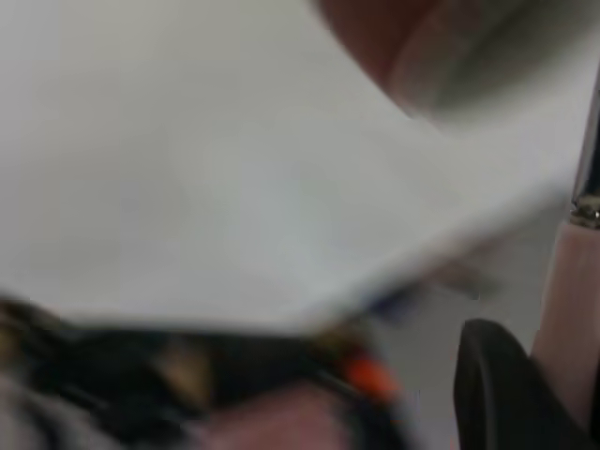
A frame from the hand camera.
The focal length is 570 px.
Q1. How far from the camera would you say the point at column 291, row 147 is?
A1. 355 millimetres

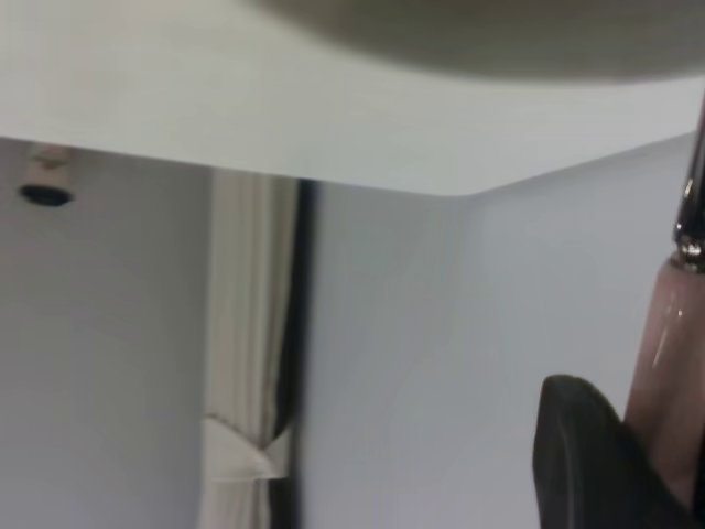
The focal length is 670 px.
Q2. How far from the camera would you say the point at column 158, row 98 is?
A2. 406 millimetres

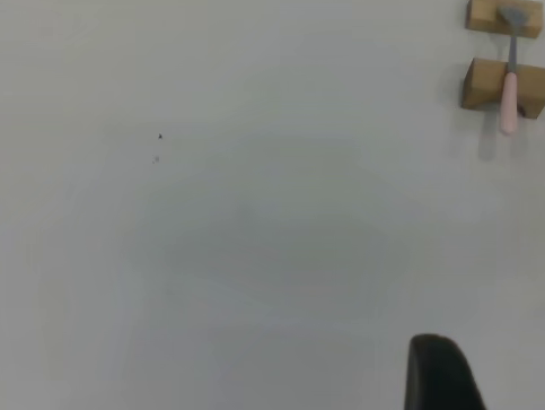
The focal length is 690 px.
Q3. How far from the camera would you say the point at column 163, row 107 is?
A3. 560 millimetres

